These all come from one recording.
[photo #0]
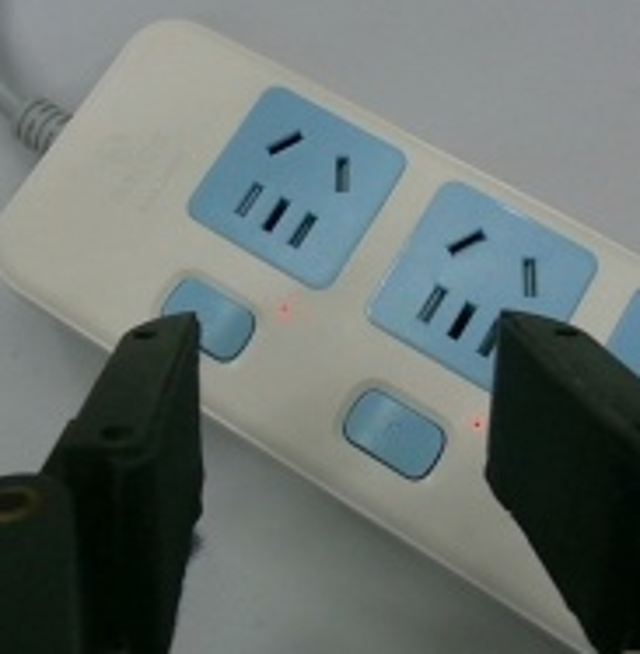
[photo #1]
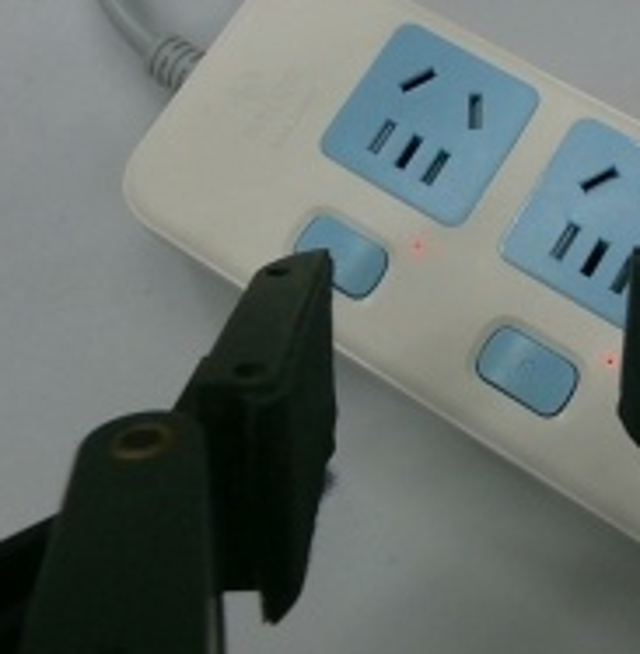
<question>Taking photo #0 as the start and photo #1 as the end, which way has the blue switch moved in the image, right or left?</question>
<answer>Right</answer>
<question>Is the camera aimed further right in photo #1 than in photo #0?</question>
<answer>No</answer>
